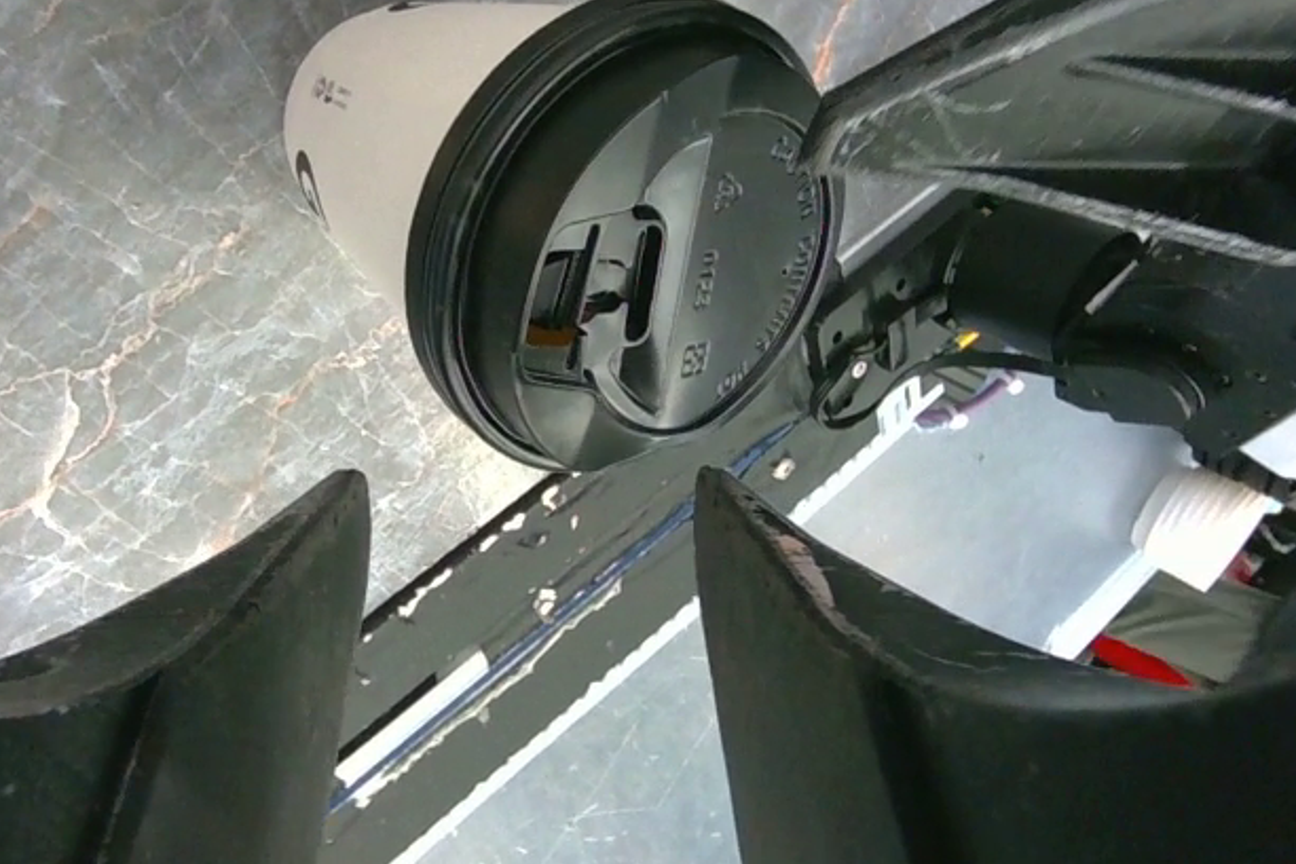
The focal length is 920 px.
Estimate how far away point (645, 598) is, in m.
0.398
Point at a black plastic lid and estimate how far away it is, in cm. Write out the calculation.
Pixel: (620, 252)
Endpoints: (487, 439), (763, 26)
Size in the image = sqrt((763 - 487)^2 + (439 - 26)^2) = 497 px
True size: about 8.0 cm
Distance = focal length * true size / size in the image = 920 * 8.0 / 497 = 14.8 cm
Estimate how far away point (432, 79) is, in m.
0.157
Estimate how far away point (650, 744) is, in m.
0.452
